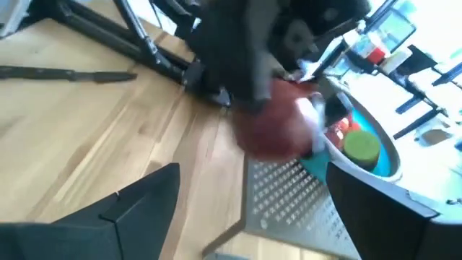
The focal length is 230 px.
The left/right displacement of the grey perforated metal stand at <289, 215> relative to the tool tip is 5.7 centimetres to the right.
Along the gripper's pointing direction, the grey perforated metal stand at <289, 215> lies ahead of the fingertips by 14.2 centimetres.
Aiming the end effector at the grey perforated metal stand at <289, 215> requires, in the camera image, a move down.
